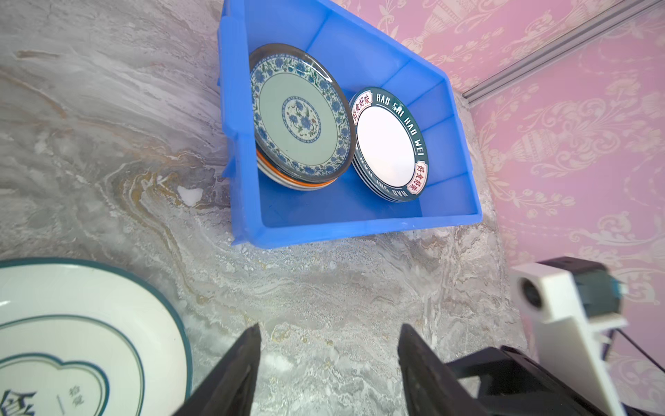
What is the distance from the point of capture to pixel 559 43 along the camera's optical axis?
1.878ft

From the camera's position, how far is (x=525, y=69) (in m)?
0.629

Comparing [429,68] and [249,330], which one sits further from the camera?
[429,68]

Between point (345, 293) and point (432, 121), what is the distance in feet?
1.045

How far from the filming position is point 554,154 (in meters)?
0.596

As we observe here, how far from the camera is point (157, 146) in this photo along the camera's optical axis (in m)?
0.217

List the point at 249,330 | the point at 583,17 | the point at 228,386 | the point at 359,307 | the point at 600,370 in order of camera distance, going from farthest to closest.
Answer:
1. the point at 583,17
2. the point at 359,307
3. the point at 600,370
4. the point at 249,330
5. the point at 228,386

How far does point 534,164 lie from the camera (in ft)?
2.058

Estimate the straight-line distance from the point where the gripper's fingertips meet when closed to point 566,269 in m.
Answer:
0.165

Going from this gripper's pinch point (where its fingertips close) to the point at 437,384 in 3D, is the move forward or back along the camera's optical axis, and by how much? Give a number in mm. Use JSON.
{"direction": "back", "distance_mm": 31}

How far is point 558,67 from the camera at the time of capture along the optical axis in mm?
594

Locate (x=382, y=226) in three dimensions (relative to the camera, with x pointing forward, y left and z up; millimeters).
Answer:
(224, -50, -20)

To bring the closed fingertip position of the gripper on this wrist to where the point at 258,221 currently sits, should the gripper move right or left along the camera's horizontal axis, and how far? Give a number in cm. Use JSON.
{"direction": "left", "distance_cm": 4.8}

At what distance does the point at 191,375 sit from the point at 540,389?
0.251 metres

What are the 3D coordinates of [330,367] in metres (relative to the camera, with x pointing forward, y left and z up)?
(0.268, 0.000, -0.176)

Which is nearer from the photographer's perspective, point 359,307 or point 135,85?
point 135,85

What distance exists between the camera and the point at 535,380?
161 mm

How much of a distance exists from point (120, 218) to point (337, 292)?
0.229 meters

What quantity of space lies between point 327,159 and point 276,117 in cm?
7.4

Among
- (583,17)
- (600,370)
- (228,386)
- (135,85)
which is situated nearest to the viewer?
(228,386)

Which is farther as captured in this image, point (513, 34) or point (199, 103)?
point (513, 34)

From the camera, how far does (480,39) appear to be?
1.803 ft

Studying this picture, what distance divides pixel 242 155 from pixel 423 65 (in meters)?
0.332

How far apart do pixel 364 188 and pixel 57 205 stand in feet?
1.037

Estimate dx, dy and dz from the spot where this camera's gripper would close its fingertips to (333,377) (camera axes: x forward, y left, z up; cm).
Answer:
(17.4, -0.4, -13.5)

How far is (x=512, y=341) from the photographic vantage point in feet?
1.761

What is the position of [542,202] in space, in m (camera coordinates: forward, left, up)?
(0.612, -0.559, 0.005)
